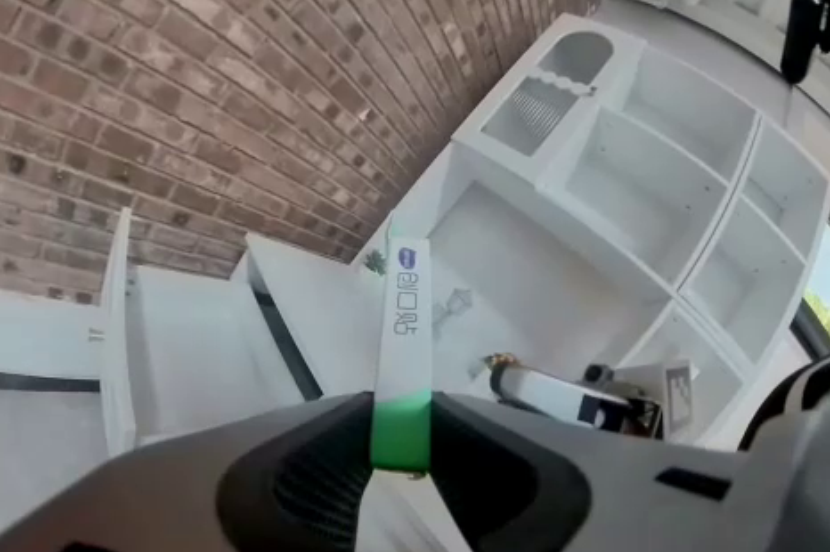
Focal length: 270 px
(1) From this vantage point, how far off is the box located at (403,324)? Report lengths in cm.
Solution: 10.9cm
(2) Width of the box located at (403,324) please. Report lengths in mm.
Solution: 20mm
